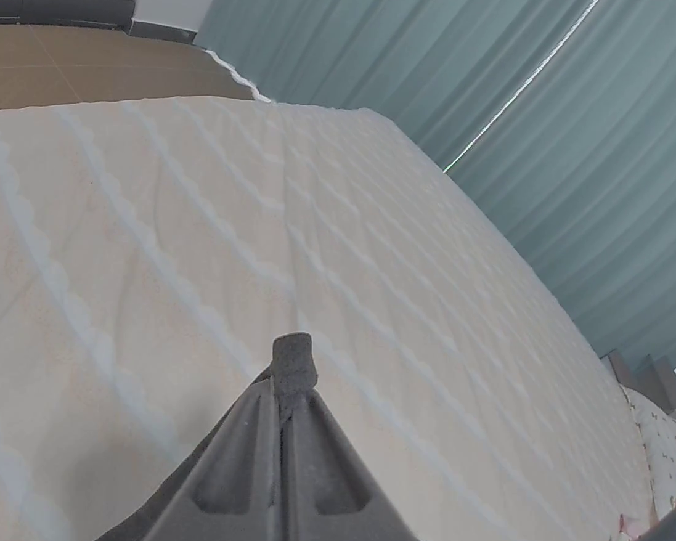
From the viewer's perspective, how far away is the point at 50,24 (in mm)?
791

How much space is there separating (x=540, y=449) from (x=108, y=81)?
1596 millimetres

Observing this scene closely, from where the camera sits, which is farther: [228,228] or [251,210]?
[251,210]

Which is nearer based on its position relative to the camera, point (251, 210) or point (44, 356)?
point (44, 356)

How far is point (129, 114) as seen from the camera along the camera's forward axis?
0.257 m

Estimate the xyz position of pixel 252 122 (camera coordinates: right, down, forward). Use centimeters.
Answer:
(-11.9, -21.3, 41.9)

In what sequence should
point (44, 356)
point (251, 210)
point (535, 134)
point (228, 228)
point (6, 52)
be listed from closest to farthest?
1. point (44, 356)
2. point (228, 228)
3. point (251, 210)
4. point (6, 52)
5. point (535, 134)

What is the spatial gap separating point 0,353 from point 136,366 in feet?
0.253

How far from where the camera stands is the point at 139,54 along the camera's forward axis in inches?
44.75

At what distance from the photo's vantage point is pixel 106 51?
983 mm

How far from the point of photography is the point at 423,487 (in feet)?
0.810

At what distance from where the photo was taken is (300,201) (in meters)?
0.375

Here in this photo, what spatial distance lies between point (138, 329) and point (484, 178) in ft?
4.840

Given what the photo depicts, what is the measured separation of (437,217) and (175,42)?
1859mm

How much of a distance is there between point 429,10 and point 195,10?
4.299 feet

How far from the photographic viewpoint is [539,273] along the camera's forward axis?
1.424 meters

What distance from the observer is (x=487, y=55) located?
3.696 ft

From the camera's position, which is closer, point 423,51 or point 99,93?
point 99,93

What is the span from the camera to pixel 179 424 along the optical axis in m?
0.161

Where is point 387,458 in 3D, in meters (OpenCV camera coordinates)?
(0.043, 0.149, 0.242)

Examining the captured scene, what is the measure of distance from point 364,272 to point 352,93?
1334 millimetres

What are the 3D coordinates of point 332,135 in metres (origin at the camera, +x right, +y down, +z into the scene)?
(-0.006, -0.266, 0.603)

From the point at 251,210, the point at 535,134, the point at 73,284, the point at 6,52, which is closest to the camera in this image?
the point at 73,284
